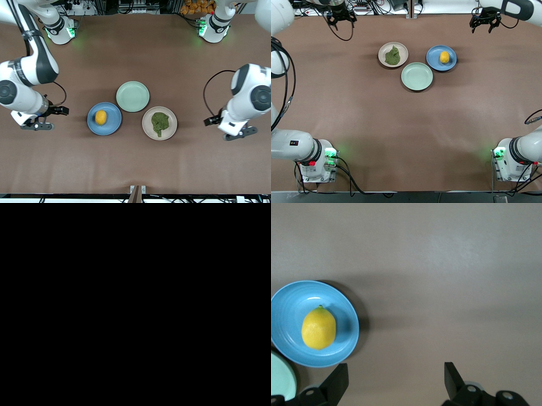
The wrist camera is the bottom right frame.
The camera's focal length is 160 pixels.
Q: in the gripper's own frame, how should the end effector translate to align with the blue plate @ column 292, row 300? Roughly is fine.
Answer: 0.24 m left and 0.05 m up.
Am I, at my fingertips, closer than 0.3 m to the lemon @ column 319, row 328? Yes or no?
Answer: Yes.
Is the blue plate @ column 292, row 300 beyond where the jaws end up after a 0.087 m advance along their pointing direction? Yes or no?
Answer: Yes.
